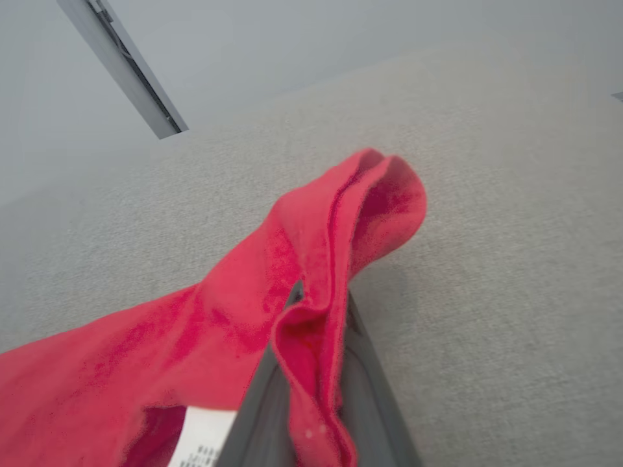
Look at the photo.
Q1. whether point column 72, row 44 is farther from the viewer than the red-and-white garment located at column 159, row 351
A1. Yes.

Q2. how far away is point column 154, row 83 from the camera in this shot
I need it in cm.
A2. It's roughly 62.4 cm from the lens.

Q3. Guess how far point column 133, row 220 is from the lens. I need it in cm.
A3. That's 26.2 cm.

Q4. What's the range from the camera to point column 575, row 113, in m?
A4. Its depth is about 0.209 m.

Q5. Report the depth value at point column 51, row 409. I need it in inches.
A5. Estimated at 6.2 in.

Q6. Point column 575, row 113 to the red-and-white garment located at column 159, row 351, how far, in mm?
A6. ~291 mm

